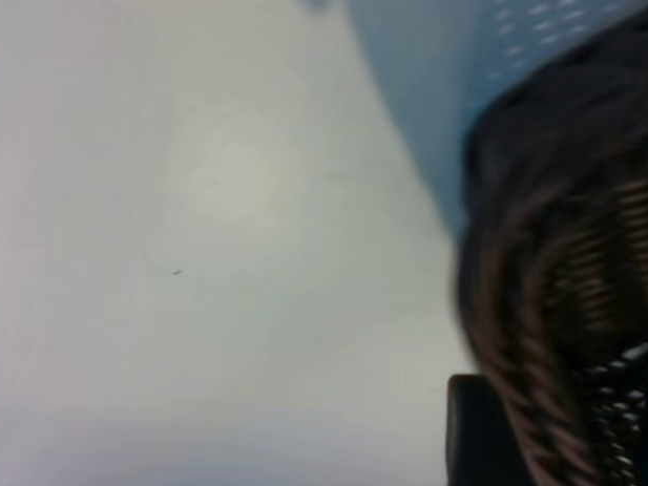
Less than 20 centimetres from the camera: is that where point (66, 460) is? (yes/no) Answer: No.
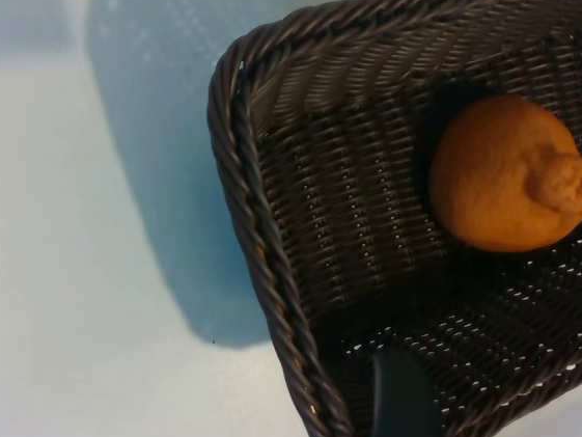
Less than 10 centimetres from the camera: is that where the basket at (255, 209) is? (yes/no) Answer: No.
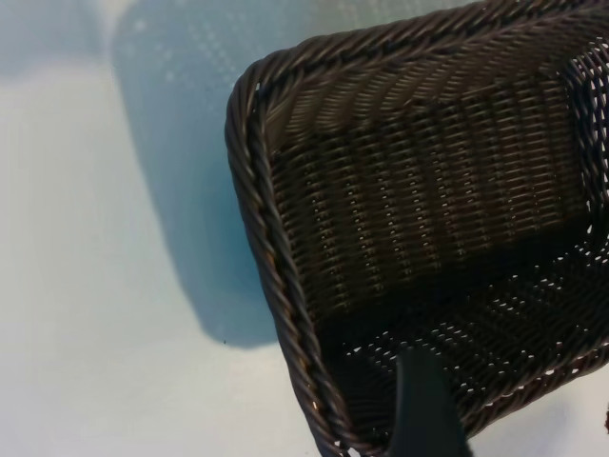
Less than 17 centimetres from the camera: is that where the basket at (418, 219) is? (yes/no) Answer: No.
